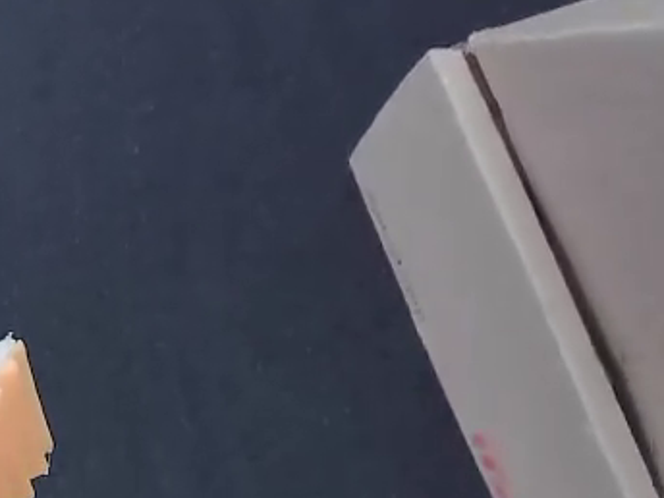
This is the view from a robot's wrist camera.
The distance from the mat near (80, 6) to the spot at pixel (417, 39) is 8.9 cm.
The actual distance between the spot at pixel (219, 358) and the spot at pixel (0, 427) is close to 13.6 cm.
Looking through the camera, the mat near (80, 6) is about 26.1 cm away.
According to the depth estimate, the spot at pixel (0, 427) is 11.6 cm from the camera.
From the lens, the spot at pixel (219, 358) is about 25.2 cm away.
